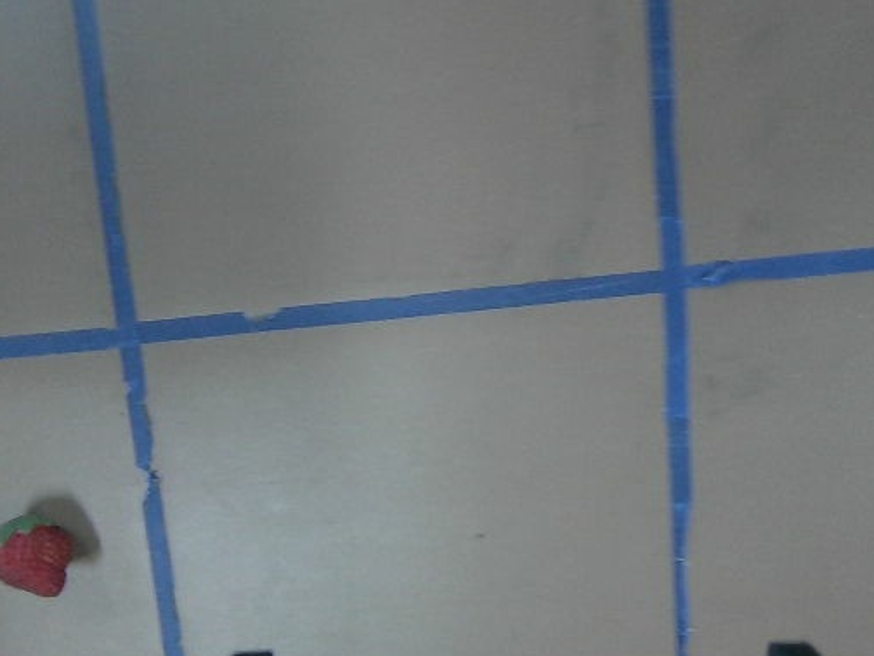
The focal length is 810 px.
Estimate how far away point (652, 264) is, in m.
0.362
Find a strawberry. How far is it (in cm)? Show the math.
Location: (33, 551)
Opposite edges: (20, 587), (43, 518)
Apparent span = √((43 - 20)² + (587 - 518)²) = 73 px
Physical span ≈ 3.4 cm
Distance = focal length · physical span / apparent span = 810 · 3.4 / 73 = 37.7 cm
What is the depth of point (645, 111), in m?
0.352
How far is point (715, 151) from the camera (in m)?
0.354
